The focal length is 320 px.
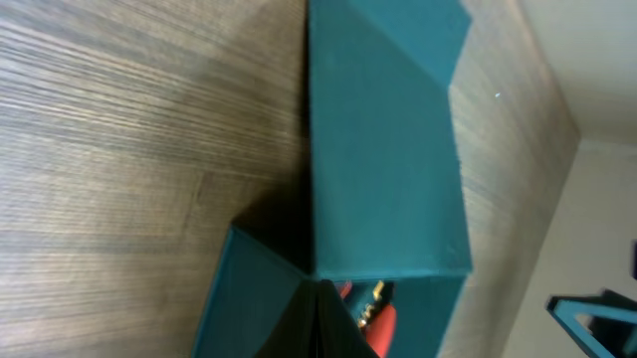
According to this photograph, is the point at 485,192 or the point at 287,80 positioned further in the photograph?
the point at 485,192

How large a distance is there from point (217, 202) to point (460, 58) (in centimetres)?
28.9

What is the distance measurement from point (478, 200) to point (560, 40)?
0.250 m

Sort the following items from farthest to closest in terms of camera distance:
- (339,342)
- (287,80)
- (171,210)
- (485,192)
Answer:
(485,192), (287,80), (171,210), (339,342)

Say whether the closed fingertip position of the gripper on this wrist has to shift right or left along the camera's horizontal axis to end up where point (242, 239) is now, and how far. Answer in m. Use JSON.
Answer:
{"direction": "left", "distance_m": 0.045}

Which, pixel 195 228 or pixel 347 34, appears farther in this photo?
pixel 347 34

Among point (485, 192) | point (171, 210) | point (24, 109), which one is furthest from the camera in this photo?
point (485, 192)

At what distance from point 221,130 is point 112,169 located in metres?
0.058

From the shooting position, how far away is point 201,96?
173 millimetres

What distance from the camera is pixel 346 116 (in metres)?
0.191

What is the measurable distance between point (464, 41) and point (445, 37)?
39 mm

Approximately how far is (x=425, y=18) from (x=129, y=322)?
31.4cm

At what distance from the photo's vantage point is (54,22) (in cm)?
12.8

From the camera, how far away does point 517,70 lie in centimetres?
43.9

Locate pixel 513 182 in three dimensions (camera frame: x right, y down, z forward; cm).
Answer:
(33.0, 0.4, 54.5)

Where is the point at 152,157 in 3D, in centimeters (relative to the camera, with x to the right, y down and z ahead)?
(-8.5, -1.2, 16.5)

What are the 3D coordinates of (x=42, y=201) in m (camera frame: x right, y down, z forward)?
(-0.121, 0.009, 0.139)

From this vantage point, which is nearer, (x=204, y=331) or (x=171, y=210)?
(x=171, y=210)

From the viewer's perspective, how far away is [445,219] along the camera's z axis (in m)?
0.253

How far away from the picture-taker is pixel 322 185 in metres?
0.162

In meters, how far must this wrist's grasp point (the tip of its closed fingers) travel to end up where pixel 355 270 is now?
0.074

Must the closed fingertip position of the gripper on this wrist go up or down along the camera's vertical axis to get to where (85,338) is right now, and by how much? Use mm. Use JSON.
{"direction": "down", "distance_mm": 48}

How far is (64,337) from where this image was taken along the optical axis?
0.158 meters

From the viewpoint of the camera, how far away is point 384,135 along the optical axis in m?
0.215

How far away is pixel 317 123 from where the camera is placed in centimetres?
17.2

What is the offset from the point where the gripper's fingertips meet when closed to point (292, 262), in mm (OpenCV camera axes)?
(-12, 7, 67)

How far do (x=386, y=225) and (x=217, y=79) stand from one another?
5.01 inches
